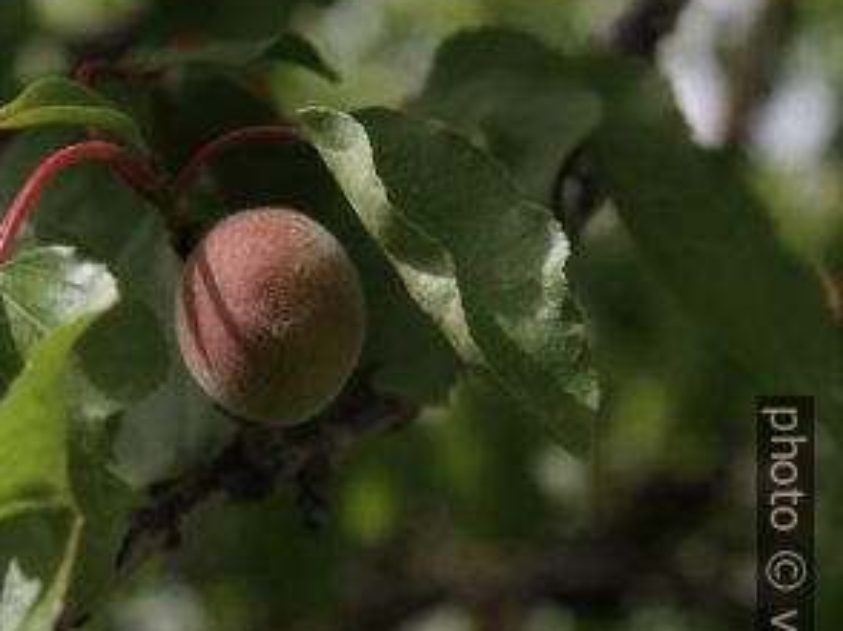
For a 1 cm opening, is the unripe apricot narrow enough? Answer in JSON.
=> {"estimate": false}
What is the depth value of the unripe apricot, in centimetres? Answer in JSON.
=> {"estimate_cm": 44.6}
